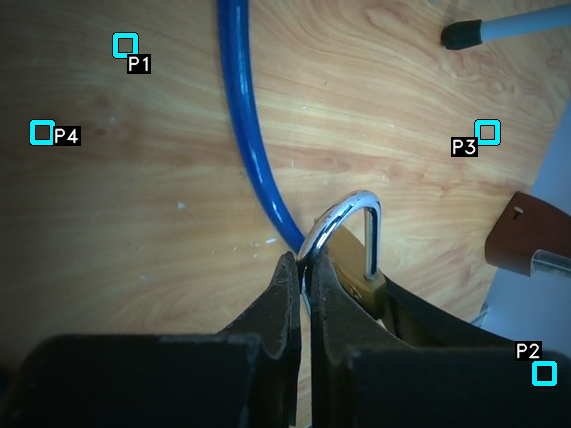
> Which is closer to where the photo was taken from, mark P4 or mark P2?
Mark P2 is nearer.
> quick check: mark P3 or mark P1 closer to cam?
Mark P1 is closer.
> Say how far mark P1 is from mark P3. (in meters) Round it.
Roughly 0.39m in a straight line.
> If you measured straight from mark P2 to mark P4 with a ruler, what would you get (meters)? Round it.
Straight line: 0.16m.
